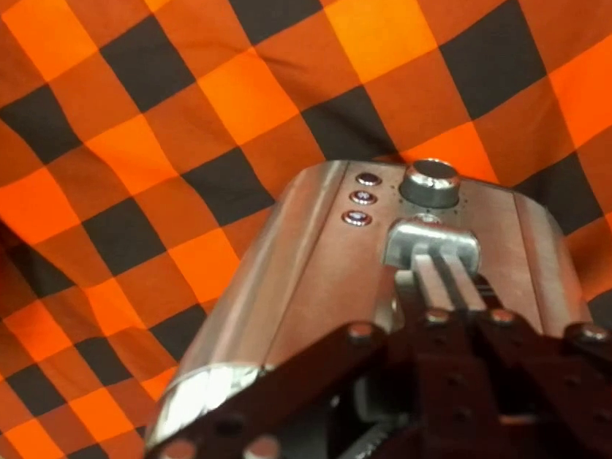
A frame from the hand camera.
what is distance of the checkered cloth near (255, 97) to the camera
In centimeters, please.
30.4 cm.
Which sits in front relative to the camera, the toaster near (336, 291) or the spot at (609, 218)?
The toaster near (336, 291).
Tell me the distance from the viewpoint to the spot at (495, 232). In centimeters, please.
23.4 cm.
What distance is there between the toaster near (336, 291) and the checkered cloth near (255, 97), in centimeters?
15.1 cm.
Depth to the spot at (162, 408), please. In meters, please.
0.177 m.
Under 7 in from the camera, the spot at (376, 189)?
No.
